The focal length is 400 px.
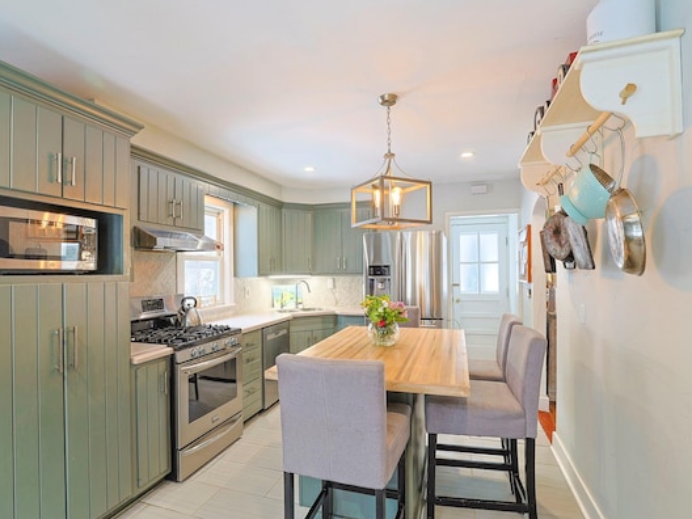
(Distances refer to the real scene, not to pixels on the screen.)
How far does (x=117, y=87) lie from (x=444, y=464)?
2.83 metres

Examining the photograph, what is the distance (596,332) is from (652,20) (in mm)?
1394

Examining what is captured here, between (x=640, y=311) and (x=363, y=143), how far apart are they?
245 centimetres

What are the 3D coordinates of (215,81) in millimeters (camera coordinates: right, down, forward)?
(-752, -1017, 2277)

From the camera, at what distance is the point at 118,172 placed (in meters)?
2.23

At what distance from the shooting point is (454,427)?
6.87 feet

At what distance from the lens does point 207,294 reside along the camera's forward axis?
4.04 meters

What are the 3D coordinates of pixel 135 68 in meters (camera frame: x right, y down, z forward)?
(-1.12, -1.01, 2.09)

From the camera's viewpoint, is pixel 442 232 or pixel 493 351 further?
pixel 493 351

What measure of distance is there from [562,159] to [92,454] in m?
2.85

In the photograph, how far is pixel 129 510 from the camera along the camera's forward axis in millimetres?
2249

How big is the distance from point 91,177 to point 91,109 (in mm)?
345

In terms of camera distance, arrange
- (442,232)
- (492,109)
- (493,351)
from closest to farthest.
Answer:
(492,109), (442,232), (493,351)

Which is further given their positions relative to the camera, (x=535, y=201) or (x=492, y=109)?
(x=535, y=201)

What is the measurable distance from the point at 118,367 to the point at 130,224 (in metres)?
0.92

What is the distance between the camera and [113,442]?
2.13m

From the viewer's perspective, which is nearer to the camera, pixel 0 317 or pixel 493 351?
pixel 0 317

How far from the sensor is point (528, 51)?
208cm

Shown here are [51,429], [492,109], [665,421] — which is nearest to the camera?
[665,421]

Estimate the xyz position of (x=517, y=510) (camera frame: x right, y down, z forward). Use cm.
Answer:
(82, 122, 198)

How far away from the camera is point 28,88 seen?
171cm

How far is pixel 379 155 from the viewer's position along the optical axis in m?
3.92

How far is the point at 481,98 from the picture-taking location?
105 inches
